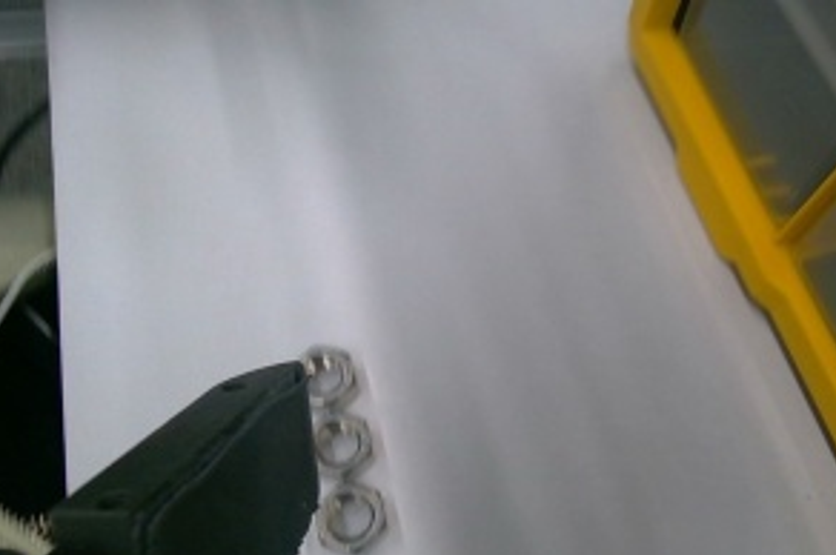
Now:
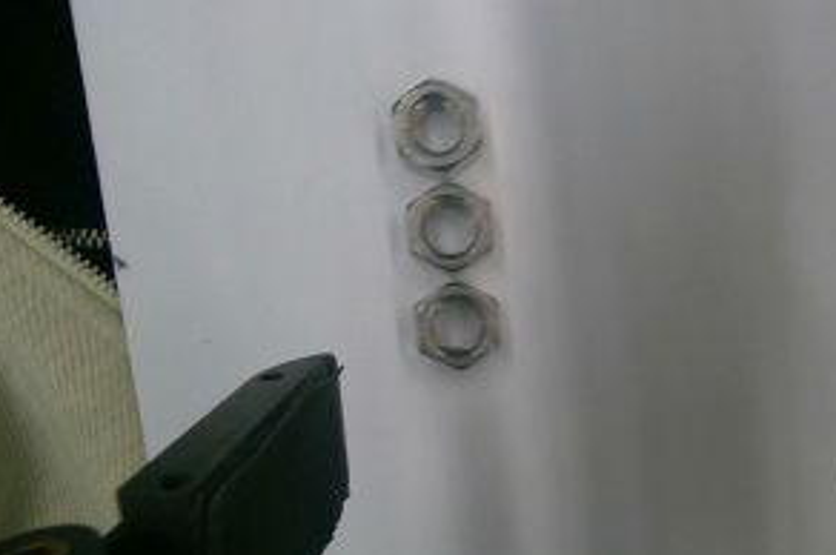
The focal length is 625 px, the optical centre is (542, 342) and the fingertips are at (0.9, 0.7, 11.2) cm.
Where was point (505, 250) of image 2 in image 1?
[386, 456]
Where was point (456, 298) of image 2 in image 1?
[347, 497]
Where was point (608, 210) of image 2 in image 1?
[463, 414]
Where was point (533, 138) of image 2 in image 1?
[399, 375]
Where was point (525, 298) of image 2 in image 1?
[406, 490]
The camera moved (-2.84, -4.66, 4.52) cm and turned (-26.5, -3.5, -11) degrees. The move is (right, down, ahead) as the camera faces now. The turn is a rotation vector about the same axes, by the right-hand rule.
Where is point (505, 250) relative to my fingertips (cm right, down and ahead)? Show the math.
In image 1: (386, 456)
Lens distortion: small
Without the rotation = (386, 456) rotated by (26.5, 3.5, 11) degrees = (431, 133)
Shift in y = 133 - 250 = -117 px
Pixels from centre = 133 - 342 = -209 px
Depth = (focal length * move down - pixels from centre * move ahead) / shift = (625 * (-4.66) - (-209) * 4.52) / (-117) = (-2912.5 - (-944.68)) / (-117) = -1967.82 / (-117) = 16.8 cm
Right of the camera = (x - centre x) * depth / focal length = (505 - 542) * 16.8 / 625 = -1.0 cm
Down from the camera = (y - centre y) * depth / focal length = (250 - 342) * 16.8 / 625 = -2.5 cm
Offset = (right, down, depth) - fingertips = (-1.0, -2.5, 16.8) - (0.9, 0.7, 11.2) = (-1.9, -3.2, 5.6) cm
Between the fingers? no
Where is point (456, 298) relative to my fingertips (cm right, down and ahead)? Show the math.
In image 1: (347, 497)
Lens distortion: small
Without the rotation = (347, 497) rotated by (26.5, 3.5, 11) degrees = (390, 168)
Shift in y = 168 - 298 = -130 px
Pixels from centre = 168 - 342 = -174 px
Depth = (focal length * move down - pixels from centre * move ahead) / shift = (625 * (-4.66) - (-174) * 4.52) / (-130) = (-2912.5 - (-786.48)) / (-130) = -2126.02 / (-130) = 16.4 cm
Right of the camera = (x - centre x) * depth / focal length = (456 - 542) * 16.4 / 625 = -2.3 cm
Down from the camera = (y - centre y) * depth / focal length = (298 - 342) * 16.4 / 625 = -1.2 cm
Offset = (right, down, depth) - fingertips = (-2.3, -1.2, 16.4) - (0.9, 0.7, 11.2) = (-3.2, -1.9, 5.2) cm
Between the fingers? no
